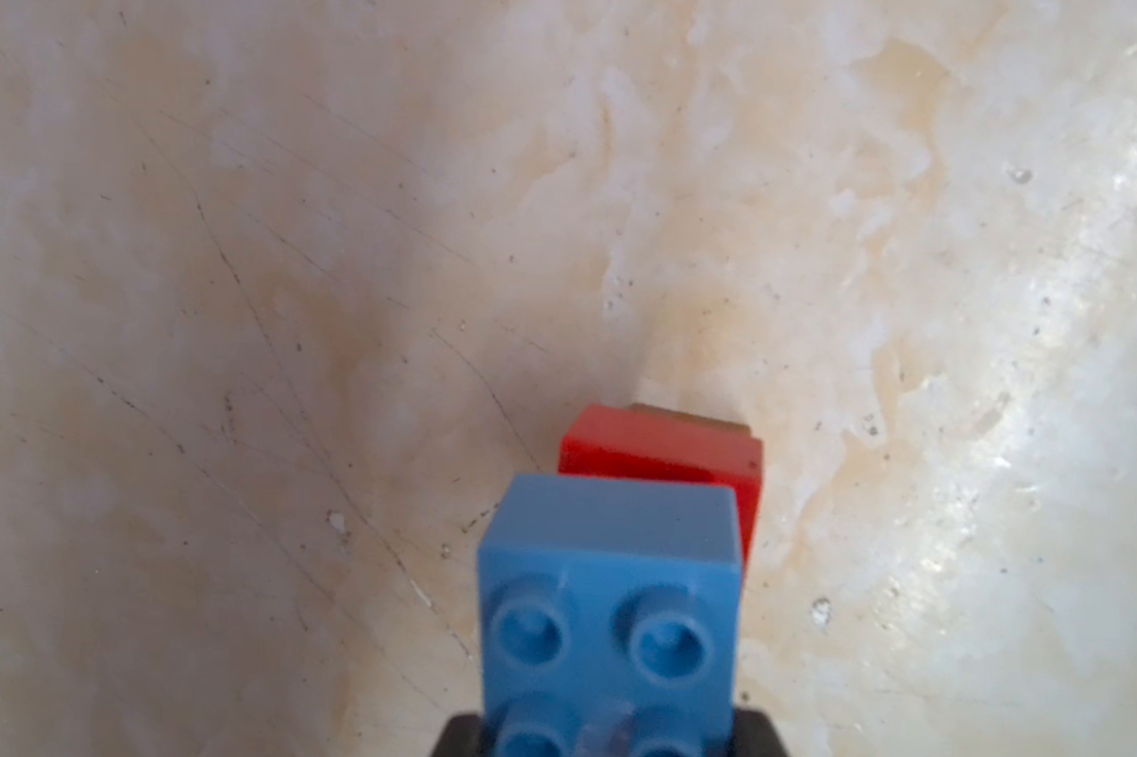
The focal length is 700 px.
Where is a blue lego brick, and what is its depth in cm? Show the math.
Pixel: (608, 564)
Endpoints: (491, 724), (726, 738)
Apparent size = √((726 − 491)² + (738 − 724)²) = 235 px
Actual size ≈ 2.8 cm
Distance = focal length × actual size / apparent size = 700 × 2.8 / 235 = 8.3 cm
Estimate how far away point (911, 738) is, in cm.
18.7
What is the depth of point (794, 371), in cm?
17.5
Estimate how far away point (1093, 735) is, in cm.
17.7
